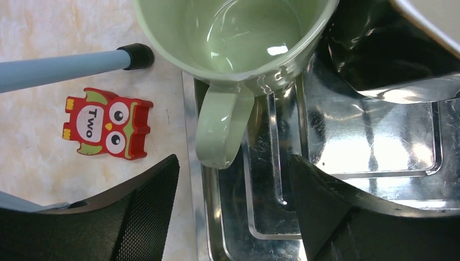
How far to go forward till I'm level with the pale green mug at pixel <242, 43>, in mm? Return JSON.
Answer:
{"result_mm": 85}
